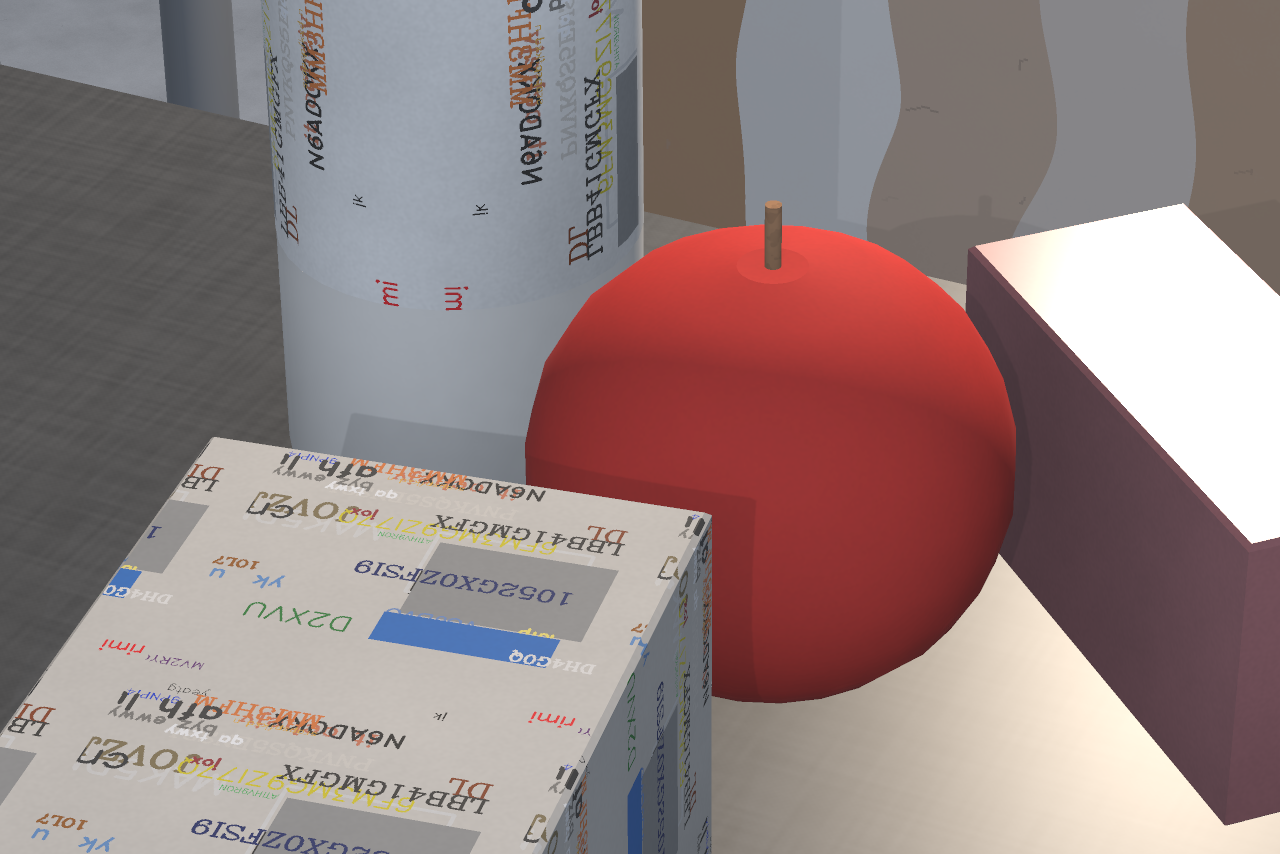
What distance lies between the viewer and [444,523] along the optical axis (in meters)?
0.518

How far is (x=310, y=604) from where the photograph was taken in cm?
50.2

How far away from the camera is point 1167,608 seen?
581 millimetres

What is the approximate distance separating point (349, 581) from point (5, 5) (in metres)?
1.939

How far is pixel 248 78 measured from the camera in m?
2.312

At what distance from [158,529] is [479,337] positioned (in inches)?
4.79

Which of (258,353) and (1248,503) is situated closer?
(1248,503)

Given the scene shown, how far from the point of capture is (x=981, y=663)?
2.013 ft

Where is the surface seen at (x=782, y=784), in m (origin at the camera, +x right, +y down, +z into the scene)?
(0.021, 0.053, 0.588)

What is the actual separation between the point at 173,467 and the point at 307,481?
140 mm

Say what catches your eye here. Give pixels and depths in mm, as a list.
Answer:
- box [1150, 476]: 578 mm

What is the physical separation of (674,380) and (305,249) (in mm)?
90

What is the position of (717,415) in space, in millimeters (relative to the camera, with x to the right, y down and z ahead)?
(11, -2, 565)

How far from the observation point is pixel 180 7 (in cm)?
153.6

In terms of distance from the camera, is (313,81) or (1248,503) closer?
(1248,503)

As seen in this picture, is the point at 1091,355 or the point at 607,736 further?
the point at 1091,355

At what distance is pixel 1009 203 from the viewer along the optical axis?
0.975 m

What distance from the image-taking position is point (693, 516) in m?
0.519
